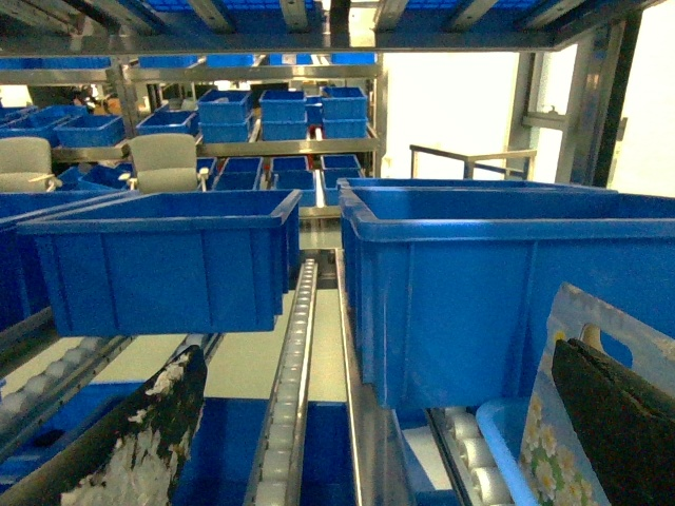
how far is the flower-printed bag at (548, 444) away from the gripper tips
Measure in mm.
247 mm.
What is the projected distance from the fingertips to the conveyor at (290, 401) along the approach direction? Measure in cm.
23.9 cm.
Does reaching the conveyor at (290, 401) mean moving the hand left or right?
Left.
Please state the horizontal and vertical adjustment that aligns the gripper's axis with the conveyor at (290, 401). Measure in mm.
Left 68 mm, down 288 mm.
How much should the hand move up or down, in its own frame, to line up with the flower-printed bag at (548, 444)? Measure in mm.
Down 182 mm.
